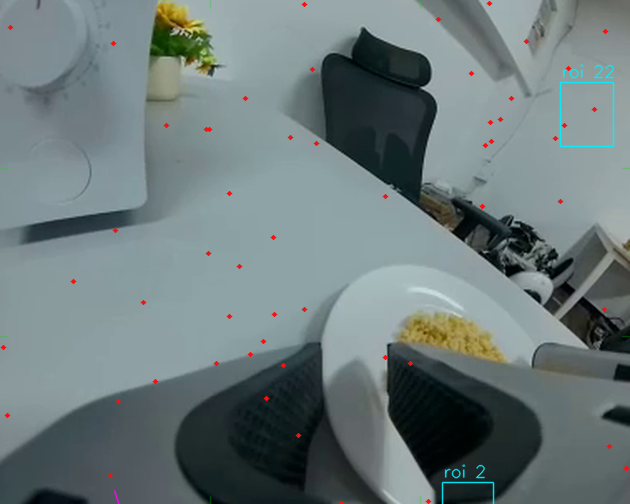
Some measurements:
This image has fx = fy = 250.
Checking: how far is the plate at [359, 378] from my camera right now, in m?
0.112 meters
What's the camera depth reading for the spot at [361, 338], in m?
0.122 meters
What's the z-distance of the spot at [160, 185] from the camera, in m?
0.189 meters
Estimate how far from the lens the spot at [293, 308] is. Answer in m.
0.141 meters
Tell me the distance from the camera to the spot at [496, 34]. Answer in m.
0.867 meters
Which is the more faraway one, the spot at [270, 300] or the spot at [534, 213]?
The spot at [534, 213]
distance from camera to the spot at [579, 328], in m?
1.350 meters
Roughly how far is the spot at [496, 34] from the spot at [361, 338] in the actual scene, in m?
1.754 meters
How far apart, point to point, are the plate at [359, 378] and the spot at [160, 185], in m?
0.200 meters
